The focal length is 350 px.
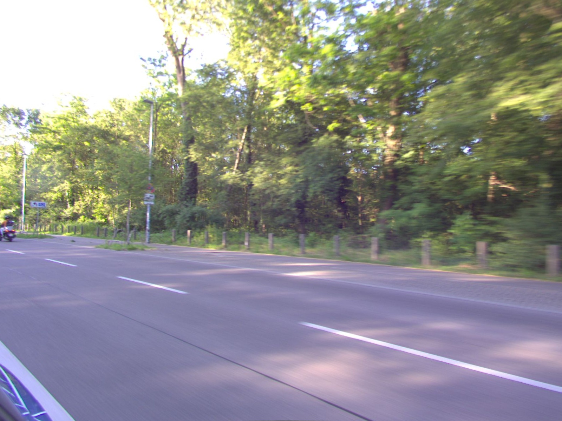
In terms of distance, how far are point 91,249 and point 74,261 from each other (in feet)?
18.0

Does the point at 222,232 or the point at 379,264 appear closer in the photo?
the point at 379,264

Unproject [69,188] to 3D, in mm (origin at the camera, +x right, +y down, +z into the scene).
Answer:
(-24951, -2582, 41963)

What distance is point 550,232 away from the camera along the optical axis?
30.4ft

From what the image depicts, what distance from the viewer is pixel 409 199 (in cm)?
1543

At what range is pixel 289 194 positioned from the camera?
18170 millimetres

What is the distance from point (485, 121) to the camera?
8585mm

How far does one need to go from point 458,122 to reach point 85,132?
46.4 m

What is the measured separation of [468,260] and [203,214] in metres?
15.7

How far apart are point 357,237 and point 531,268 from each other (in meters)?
7.95

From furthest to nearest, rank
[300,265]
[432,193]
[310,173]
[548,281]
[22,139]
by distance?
[22,139] → [310,173] → [432,193] → [300,265] → [548,281]

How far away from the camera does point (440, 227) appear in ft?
44.3

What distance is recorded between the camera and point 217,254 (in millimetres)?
15068

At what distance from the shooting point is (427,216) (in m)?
14.1

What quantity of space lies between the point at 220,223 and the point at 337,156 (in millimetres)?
9867

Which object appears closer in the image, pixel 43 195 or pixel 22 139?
pixel 43 195

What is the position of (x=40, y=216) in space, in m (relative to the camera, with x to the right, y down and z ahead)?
(-28.41, 0.73, 42.03)

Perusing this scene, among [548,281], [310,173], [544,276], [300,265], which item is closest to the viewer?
[548,281]

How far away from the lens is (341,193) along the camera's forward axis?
19179 millimetres

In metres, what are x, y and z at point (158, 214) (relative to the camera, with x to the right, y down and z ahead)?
(-10.06, 0.30, 29.00)

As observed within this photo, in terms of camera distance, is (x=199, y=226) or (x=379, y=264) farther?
(x=199, y=226)

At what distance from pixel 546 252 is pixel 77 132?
49679 mm

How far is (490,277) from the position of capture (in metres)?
9.19
